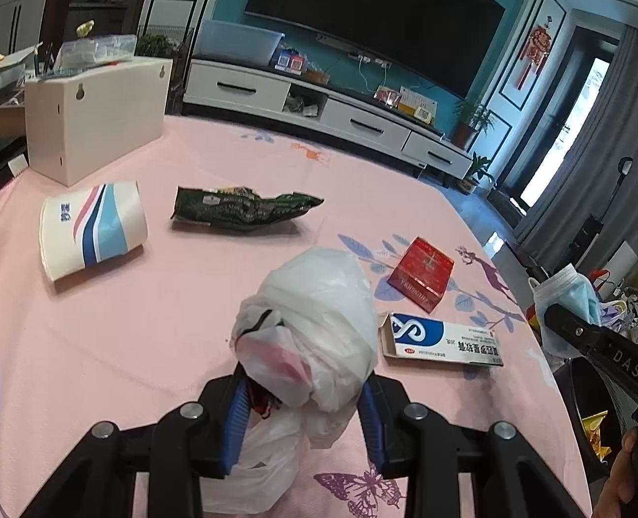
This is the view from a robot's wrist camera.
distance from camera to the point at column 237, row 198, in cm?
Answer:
25.0cm
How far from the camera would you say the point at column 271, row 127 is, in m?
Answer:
1.783m
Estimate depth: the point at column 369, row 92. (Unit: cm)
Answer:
190.1cm
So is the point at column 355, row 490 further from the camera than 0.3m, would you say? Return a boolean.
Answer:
False
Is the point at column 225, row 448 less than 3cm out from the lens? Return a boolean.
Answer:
False
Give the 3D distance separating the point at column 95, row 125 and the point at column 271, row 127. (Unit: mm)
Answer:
1691mm
